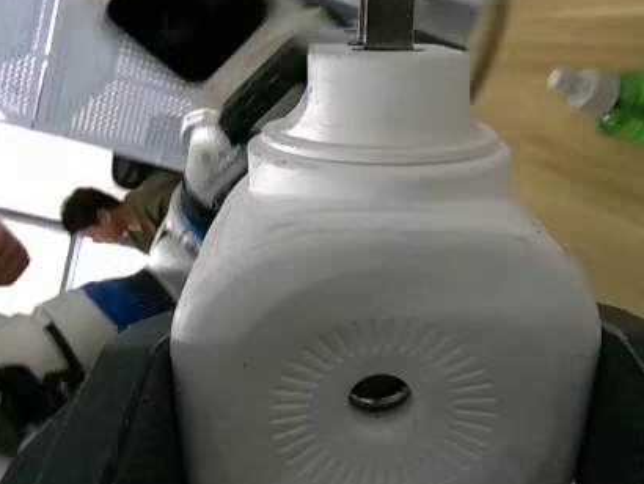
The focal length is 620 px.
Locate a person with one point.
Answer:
(117, 217)

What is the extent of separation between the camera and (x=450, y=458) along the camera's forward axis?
0.272 feet

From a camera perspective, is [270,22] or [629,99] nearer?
[270,22]

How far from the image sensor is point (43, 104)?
127.4 centimetres

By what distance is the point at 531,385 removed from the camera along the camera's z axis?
7.8 cm

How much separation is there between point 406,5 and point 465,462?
0.201 feet

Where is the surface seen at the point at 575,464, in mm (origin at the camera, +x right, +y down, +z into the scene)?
(36, 32, 87)

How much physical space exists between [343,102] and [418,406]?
40 millimetres

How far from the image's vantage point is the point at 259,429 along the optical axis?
0.260 ft

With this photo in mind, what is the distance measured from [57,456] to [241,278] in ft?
0.09

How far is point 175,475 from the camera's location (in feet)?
0.27

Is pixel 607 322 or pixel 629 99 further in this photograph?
pixel 629 99

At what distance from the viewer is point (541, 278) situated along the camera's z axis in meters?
0.07

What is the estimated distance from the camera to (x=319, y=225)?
0.240ft

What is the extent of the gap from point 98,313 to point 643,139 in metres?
0.36

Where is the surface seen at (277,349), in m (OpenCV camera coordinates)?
(-0.005, 0.013, 0.074)

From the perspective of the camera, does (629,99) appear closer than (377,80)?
No

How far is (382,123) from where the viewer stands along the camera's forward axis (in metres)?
0.07
